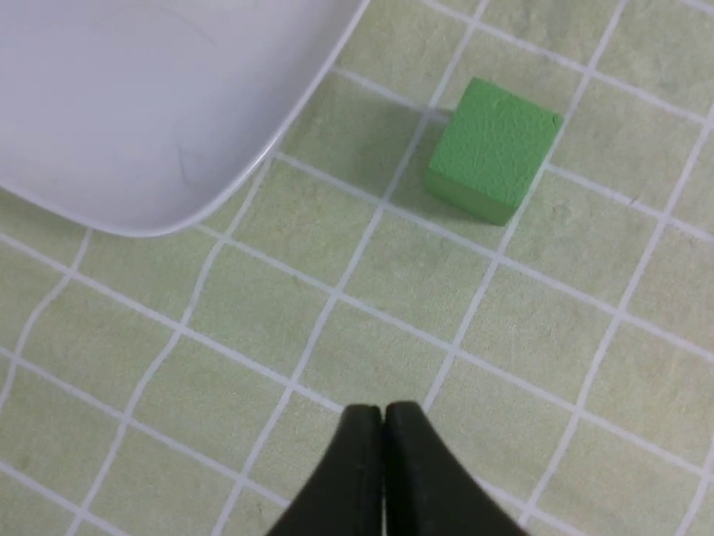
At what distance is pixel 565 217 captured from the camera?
26.0cm

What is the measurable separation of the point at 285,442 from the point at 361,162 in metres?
0.112

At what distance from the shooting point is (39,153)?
0.268m

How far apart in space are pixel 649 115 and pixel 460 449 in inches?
5.79

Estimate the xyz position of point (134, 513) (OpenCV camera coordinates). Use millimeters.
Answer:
(-83, 91, 250)

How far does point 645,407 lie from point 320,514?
20.2cm

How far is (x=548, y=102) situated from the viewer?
26.7 centimetres

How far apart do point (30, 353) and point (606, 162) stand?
23.4 cm

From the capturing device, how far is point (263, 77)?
10.58 inches

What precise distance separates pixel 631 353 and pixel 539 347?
33 mm

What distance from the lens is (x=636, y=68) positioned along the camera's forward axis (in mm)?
267

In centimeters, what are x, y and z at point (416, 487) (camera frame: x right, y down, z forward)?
(0.8, 2.8, 8.5)

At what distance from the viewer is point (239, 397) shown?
0.255 metres

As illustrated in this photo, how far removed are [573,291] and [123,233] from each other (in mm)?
167

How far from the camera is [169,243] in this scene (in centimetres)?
26.5

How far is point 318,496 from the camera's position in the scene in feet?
0.276

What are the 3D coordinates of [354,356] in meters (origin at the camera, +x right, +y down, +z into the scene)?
(-0.001, 0.034, 0.255)

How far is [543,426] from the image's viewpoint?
24.8cm
